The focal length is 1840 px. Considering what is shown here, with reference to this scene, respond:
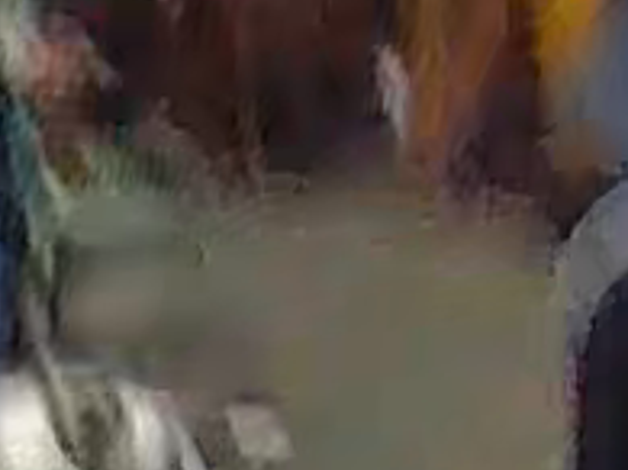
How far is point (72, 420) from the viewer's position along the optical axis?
280.7 centimetres

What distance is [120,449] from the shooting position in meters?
2.80

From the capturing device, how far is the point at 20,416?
2.83m

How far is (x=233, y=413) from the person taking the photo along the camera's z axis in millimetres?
2796

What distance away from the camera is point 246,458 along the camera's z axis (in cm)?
279.2

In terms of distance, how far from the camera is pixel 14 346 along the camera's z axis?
115.00 inches

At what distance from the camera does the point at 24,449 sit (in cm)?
282.7

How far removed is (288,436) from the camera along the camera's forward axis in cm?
280.9
